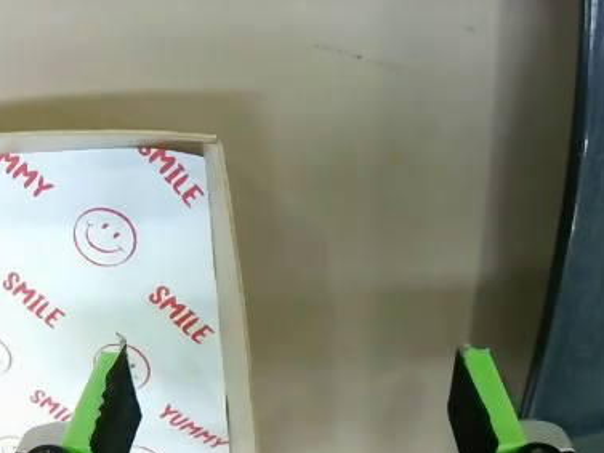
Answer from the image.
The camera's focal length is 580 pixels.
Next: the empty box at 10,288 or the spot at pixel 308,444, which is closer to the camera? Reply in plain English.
Of the two, the empty box at 10,288 and the spot at pixel 308,444, the one nearest the camera is the empty box at 10,288.
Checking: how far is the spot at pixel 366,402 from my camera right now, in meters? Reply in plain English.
The spot at pixel 366,402 lies at roughly 0.180 m from the camera.
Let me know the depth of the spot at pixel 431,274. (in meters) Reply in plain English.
In this image, the depth of the spot at pixel 431,274 is roughly 0.161 m.
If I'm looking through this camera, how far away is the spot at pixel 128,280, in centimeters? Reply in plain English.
The depth of the spot at pixel 128,280 is 15.6 cm.
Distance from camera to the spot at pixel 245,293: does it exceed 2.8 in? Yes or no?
Yes.
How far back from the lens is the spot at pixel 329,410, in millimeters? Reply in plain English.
From the lens, the spot at pixel 329,410 is about 181 mm away.
